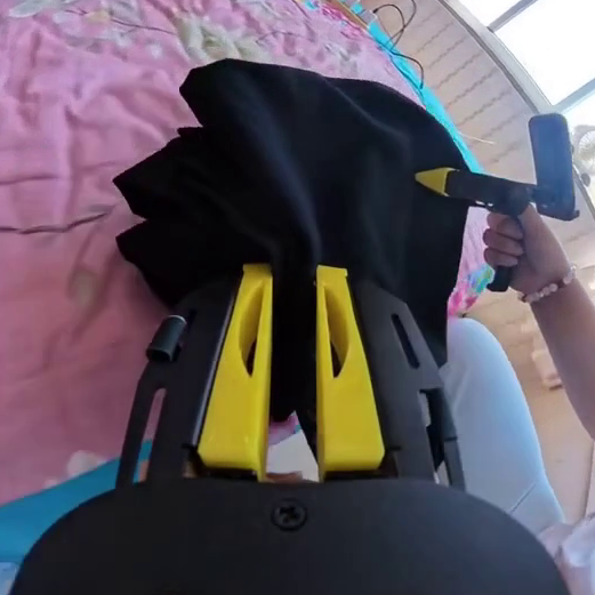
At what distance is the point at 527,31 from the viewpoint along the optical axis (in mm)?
1083

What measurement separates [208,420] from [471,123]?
1843 mm

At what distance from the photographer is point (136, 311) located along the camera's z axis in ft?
0.615

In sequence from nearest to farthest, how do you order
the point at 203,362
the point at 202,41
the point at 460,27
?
the point at 203,362, the point at 202,41, the point at 460,27

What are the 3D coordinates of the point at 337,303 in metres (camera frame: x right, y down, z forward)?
(0.013, 0.002, 0.103)

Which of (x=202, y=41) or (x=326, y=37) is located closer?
(x=202, y=41)

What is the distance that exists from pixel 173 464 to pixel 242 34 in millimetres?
571

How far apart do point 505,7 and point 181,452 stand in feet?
7.515

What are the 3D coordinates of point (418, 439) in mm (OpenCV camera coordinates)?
(27, 32, 67)

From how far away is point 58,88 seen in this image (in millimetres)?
200

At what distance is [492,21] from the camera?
3.881 feet

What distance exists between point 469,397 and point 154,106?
0.509 meters

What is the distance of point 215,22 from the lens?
0.372 metres

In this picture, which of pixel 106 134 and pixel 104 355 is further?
pixel 106 134

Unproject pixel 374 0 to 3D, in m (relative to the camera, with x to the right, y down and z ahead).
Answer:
(0.477, -1.817, 1.415)

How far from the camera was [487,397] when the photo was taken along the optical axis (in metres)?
0.380

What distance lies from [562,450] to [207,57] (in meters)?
1.532

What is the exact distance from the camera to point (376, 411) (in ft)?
0.239

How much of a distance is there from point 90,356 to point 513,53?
2.142 m

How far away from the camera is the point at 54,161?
7.27 inches

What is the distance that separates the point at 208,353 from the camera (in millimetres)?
84

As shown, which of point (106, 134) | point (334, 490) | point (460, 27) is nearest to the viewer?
point (334, 490)

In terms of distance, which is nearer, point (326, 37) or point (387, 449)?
point (387, 449)
